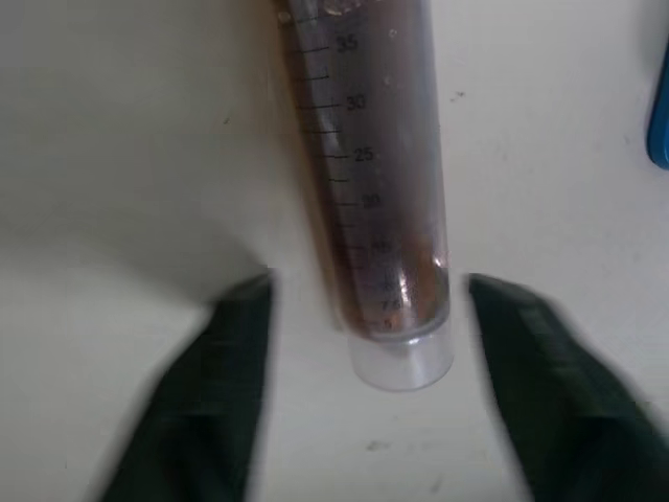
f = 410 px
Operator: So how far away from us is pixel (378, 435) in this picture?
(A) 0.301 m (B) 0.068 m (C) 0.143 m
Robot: C
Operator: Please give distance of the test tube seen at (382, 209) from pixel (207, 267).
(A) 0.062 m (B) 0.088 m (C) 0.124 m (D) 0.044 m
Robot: D
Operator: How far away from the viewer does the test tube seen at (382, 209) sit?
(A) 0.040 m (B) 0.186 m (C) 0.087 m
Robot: C
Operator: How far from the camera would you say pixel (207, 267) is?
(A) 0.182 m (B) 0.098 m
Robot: B
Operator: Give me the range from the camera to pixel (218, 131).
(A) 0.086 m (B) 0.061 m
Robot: A
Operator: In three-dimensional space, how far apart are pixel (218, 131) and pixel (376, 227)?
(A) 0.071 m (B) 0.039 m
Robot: B
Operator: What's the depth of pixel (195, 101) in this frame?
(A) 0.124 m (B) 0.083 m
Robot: B
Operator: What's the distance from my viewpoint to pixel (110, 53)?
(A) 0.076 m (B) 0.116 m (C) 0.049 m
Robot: A
